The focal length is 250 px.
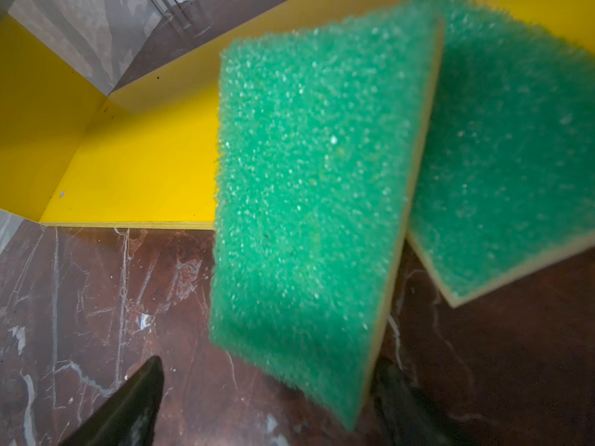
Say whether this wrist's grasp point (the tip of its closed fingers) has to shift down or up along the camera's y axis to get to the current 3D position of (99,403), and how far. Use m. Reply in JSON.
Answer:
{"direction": "down", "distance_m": 0.060}

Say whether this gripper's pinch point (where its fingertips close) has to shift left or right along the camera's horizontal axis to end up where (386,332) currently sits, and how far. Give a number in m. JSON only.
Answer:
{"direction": "right", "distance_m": 0.049}

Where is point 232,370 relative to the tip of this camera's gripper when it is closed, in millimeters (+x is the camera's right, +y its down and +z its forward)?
(-20, 19, 31)

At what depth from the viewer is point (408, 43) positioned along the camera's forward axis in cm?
7.7

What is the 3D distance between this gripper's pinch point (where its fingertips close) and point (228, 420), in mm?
48

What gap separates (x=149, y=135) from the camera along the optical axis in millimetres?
239

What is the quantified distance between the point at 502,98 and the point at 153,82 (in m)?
0.34

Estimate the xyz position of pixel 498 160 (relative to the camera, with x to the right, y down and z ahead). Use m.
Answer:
(0.063, -0.019, 0.089)

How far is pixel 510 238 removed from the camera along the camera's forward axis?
3.39 inches

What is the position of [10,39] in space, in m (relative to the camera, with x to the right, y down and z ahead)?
(-0.337, -0.202, 0.254)

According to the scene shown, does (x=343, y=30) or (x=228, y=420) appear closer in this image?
(x=343, y=30)

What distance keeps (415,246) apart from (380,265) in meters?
0.02

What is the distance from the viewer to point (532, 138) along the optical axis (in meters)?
0.09

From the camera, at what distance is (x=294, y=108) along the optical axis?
0.311 ft

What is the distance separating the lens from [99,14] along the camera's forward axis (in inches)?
15.52

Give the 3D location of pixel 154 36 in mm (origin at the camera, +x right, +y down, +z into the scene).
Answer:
(-244, -296, 400)

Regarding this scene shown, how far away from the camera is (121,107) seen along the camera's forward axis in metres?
0.30

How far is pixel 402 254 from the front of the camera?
11.7cm

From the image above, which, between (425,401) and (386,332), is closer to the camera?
(425,401)

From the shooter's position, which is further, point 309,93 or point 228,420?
point 228,420

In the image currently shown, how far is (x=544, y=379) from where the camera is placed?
8.8 cm

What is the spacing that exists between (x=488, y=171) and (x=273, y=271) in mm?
80

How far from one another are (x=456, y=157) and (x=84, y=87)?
0.46m

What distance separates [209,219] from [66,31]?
48.2cm

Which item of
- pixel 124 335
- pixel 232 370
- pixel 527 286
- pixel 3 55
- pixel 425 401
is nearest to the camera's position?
pixel 425 401

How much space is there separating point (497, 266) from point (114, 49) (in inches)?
23.86

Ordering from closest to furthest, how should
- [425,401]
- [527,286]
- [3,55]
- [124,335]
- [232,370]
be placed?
[425,401] < [527,286] < [232,370] < [124,335] < [3,55]
